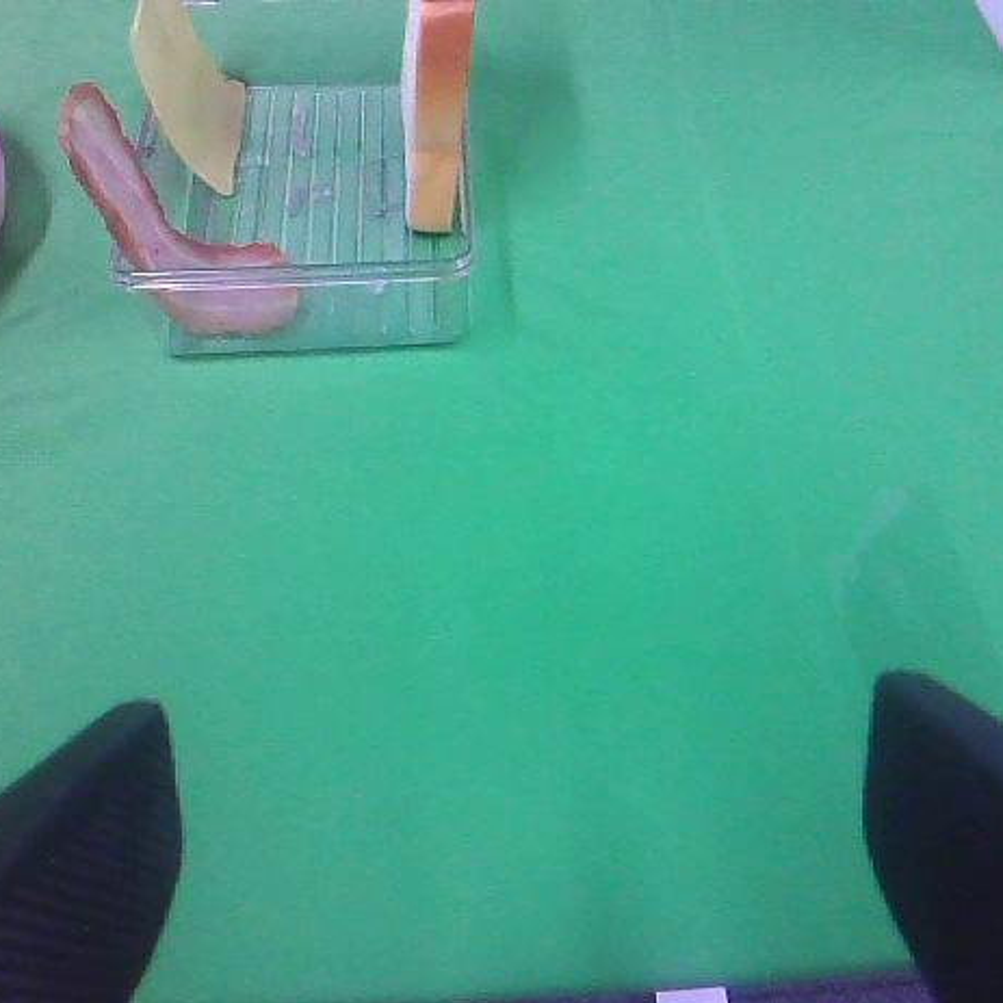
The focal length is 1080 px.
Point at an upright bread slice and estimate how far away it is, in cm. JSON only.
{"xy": [436, 111], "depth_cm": 41.8}
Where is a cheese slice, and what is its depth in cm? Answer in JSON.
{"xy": [185, 98], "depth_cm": 46.9}
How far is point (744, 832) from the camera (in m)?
0.33
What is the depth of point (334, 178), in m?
0.50
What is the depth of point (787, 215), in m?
0.48
